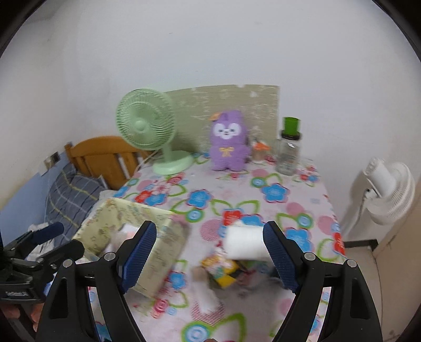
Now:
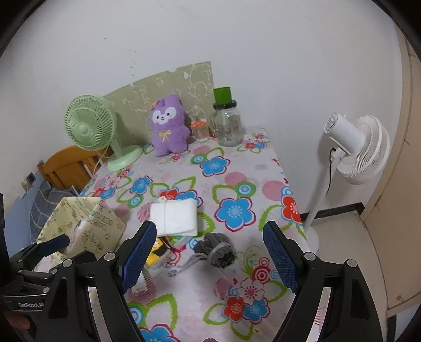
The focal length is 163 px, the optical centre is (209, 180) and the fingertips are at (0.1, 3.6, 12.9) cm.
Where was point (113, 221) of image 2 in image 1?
[180, 237]
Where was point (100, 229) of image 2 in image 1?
[167, 245]
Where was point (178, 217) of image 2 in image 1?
[255, 242]
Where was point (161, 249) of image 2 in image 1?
[237, 272]
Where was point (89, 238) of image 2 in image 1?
[157, 255]
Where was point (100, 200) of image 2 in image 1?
[171, 215]
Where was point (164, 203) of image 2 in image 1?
[243, 227]
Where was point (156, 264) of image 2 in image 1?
[228, 285]
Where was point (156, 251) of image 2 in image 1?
[231, 274]
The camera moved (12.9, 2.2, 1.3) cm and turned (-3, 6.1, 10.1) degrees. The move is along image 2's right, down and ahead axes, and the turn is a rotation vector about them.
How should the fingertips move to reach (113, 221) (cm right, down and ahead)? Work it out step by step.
Same point in image 1: (180, 237)
Lens distortion: too large to triangulate
Depth by eye ≈ 29.1 cm
Right of the camera ≈ -20.2 cm
Down from the camera ≈ 8.7 cm
Offset = (right, down, depth) − fingertips = (-20.2, 8.7, 29.1) − (0.1, 3.6, 12.9) = (-20.3, 5.1, 16.2) cm
Between the fingers? no
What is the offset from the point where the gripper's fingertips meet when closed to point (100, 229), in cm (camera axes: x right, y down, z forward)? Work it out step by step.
Same point in image 1: (167, 245)
Lens distortion: too large to triangulate
Depth by eye ≈ 25.3 cm
Right of the camera ≈ -21.1 cm
Down from the camera ≈ 9.6 cm
Offset = (right, down, depth) − fingertips = (-21.1, 9.6, 25.3) − (0.1, 3.6, 12.9) = (-21.2, 6.0, 12.4) cm
Between the fingers? no
